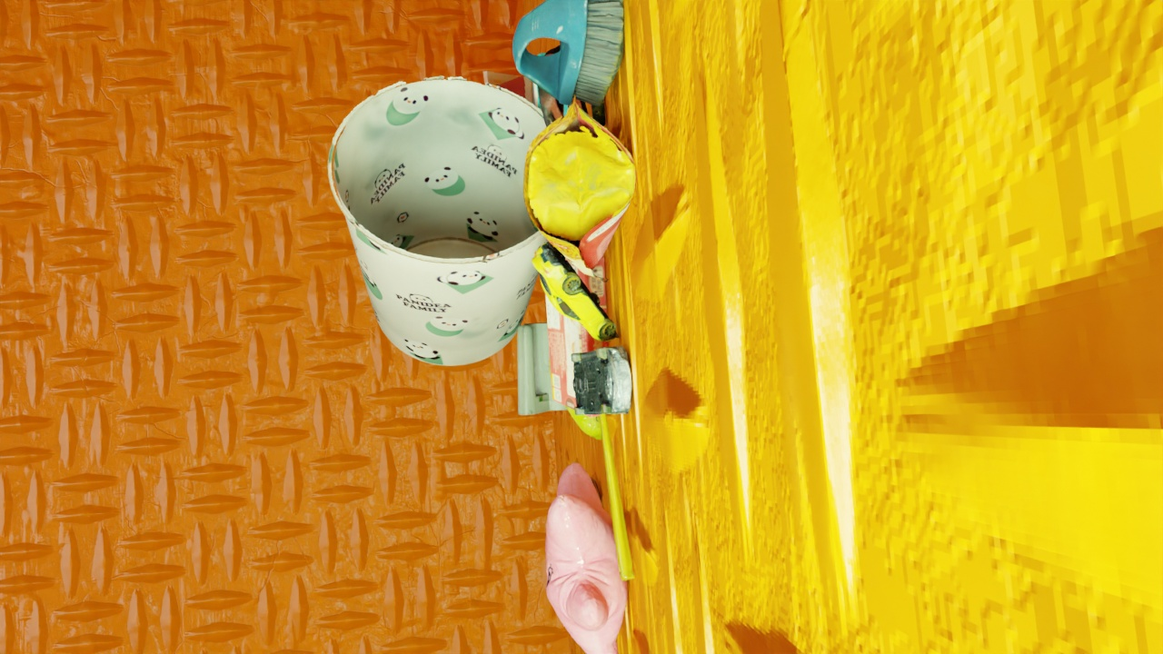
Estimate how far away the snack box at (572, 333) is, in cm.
80.5
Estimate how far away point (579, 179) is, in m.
0.593
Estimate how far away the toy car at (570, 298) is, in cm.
67.9
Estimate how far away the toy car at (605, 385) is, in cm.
67.6
